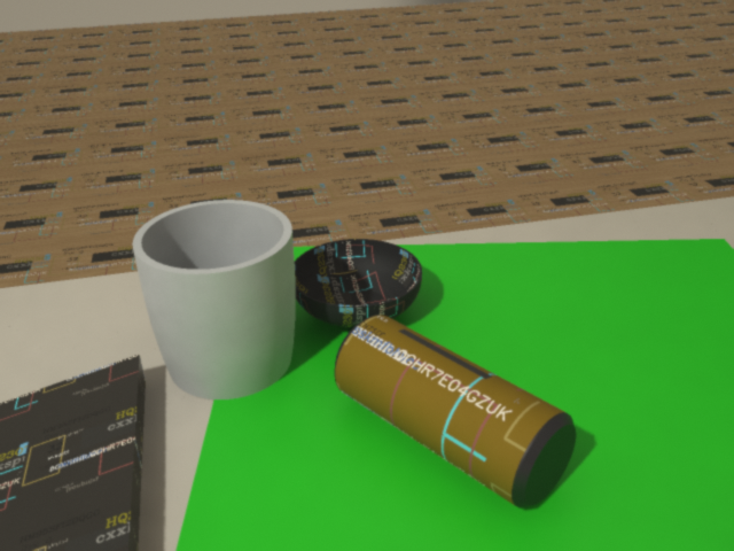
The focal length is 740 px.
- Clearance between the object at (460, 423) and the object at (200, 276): 4.0 centimetres
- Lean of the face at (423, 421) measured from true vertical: 13 degrees
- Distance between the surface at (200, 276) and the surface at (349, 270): 17.8 centimetres
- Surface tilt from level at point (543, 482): 90 degrees
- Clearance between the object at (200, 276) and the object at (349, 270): 0.9 centimetres
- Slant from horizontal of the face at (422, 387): 41 degrees
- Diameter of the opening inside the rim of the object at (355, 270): 9.0 centimetres
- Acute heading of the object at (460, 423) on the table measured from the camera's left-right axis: 45 degrees
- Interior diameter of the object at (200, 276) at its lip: 8.3 centimetres
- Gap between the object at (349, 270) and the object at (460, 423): 2.6 centimetres
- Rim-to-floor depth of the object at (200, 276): 9.1 centimetres
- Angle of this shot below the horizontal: 31 degrees
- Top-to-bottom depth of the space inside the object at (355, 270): 3.1 centimetres
